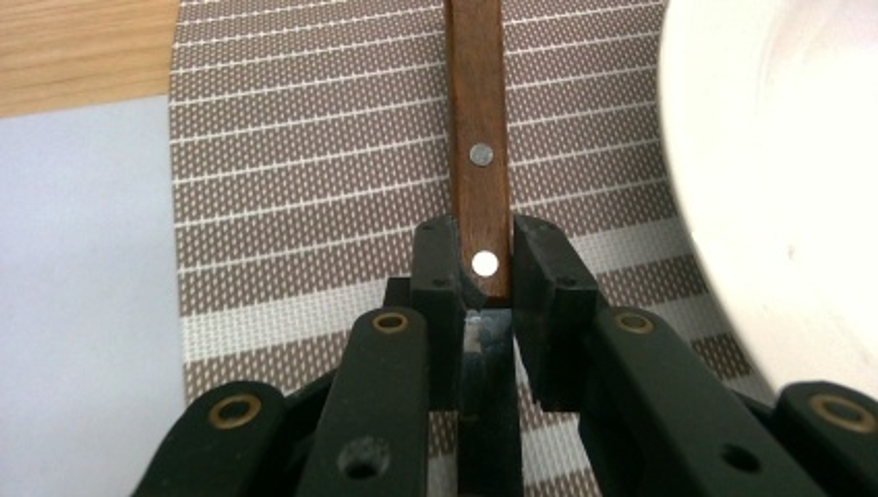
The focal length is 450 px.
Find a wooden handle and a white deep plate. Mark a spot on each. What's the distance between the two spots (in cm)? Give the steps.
Wooden handle: at (473, 25), depth ≈ 11.0 cm
White deep plate: at (769, 63), depth ≈ 11.7 cm
Difference in the image plane ≈ 7.9 cm
Depth difference = 11.7 - 11.0 = 0.7 cm
Total distance = sqrt(difference in the image plane^2 + depth difference^2) = sqrt(7.9^2 + 0.7^2) = 7.9 cm
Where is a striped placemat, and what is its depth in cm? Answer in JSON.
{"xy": [309, 112], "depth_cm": 13.3}
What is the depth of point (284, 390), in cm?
10.9
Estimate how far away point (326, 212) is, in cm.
12.3
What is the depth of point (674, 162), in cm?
9.3
